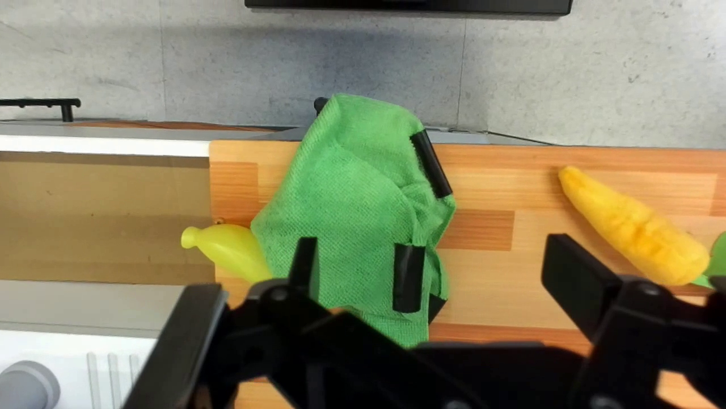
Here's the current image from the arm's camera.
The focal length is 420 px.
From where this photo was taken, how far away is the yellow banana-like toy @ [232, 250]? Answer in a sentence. It's roughly 29.9 centimetres from the lens.
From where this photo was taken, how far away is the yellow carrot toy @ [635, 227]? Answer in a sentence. It's roughly 25.3 centimetres from the lens.
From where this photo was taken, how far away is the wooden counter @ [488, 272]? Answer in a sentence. It's roughly 30.4 centimetres from the lens.
